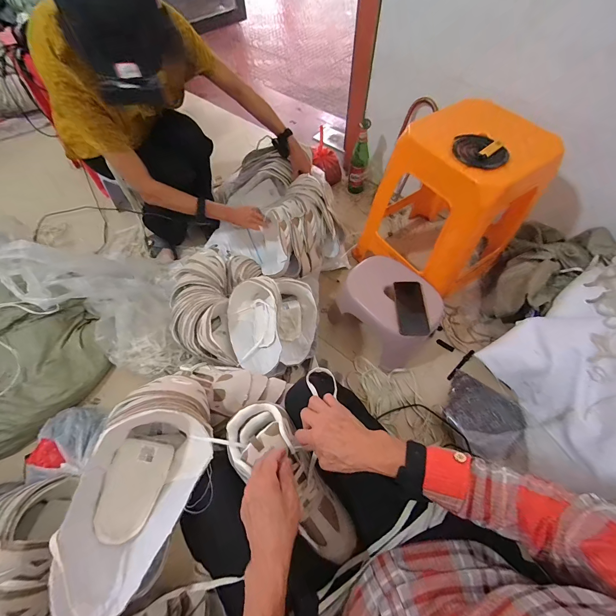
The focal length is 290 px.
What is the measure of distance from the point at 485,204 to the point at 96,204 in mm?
1482

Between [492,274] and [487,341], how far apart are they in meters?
0.230

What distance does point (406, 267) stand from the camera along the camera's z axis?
0.861m

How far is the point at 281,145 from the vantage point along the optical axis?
97.1 centimetres

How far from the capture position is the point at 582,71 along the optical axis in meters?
0.817

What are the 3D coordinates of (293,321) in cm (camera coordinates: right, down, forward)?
(-4.0, 3.6, 77.8)

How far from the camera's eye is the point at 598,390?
706 mm

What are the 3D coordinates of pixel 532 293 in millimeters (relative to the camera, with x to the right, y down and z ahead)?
(656, -42, 844)

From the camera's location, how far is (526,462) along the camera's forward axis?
0.750 meters

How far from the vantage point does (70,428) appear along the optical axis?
0.789 m

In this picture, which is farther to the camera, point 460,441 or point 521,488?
point 460,441

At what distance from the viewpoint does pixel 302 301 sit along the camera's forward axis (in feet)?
2.731

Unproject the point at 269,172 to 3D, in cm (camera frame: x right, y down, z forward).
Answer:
(-13.4, -47.3, 101.1)

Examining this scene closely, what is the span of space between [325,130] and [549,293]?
126.7cm

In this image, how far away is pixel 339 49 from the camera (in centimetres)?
218.2

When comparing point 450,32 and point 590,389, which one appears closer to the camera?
point 590,389

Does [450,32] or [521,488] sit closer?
[521,488]

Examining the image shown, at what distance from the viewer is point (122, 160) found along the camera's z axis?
742 millimetres

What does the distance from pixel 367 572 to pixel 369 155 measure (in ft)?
4.298

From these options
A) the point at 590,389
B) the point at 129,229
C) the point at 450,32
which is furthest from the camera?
the point at 129,229

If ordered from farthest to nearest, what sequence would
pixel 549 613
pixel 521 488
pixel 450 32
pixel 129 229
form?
pixel 129 229, pixel 450 32, pixel 521 488, pixel 549 613

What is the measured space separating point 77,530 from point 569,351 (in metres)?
1.048

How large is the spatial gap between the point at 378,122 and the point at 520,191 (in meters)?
0.613
